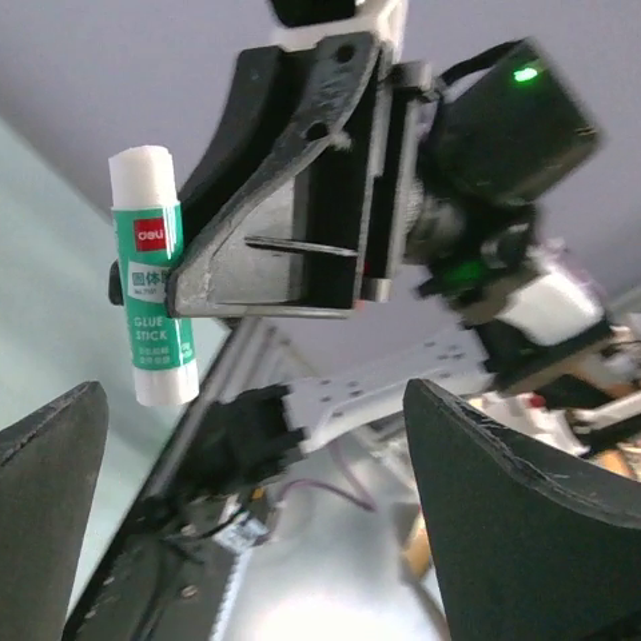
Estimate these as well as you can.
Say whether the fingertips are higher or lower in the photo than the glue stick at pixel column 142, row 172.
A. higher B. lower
B
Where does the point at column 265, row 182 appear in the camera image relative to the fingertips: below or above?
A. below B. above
B
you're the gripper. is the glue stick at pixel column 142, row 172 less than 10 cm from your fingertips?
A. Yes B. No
A
